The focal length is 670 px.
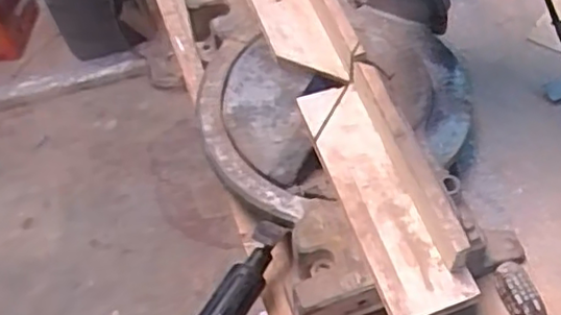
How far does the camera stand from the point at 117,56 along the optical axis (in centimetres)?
186.4

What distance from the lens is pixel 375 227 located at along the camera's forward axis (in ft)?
2.069

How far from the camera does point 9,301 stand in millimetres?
1599

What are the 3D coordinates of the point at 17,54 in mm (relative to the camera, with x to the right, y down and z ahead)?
(-669, -263, 1901)

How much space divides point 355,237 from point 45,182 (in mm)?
1238

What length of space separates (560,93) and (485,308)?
0.304m

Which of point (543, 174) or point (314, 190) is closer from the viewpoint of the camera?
point (314, 190)

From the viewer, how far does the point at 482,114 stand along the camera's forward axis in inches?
31.65

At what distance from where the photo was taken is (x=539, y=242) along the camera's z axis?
702 mm

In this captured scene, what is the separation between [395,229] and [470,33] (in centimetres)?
36.4

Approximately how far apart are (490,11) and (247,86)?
368mm

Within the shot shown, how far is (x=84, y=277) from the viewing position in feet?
5.272

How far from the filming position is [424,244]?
0.613m

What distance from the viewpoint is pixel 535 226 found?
28.11 inches

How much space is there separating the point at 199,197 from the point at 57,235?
0.331m

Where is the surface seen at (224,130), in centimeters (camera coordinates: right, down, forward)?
(-5.6, -2.7, 73.6)

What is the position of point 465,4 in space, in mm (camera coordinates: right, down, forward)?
(254, -209, 901)

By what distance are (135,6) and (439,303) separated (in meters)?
1.400

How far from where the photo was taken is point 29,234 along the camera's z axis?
1658 mm
